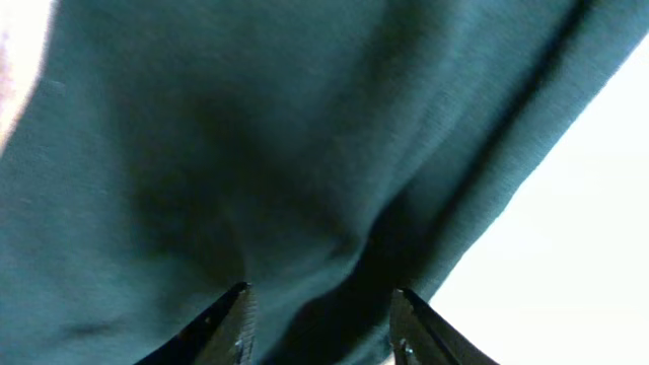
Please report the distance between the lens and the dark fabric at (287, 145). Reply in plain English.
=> 3.9 inches.
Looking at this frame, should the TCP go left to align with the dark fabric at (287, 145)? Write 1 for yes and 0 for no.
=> 1
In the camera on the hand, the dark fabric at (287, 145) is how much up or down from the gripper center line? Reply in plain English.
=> Nudge it 1.5 inches up.
